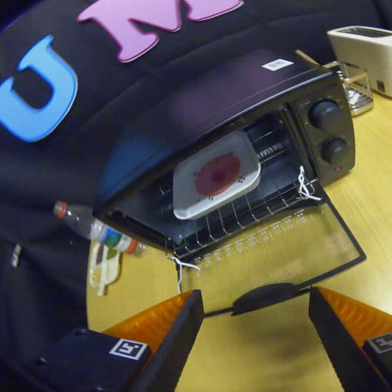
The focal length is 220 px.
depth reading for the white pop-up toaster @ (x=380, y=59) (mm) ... 212
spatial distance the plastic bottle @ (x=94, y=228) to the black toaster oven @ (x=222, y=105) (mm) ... 316
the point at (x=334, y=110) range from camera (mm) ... 165
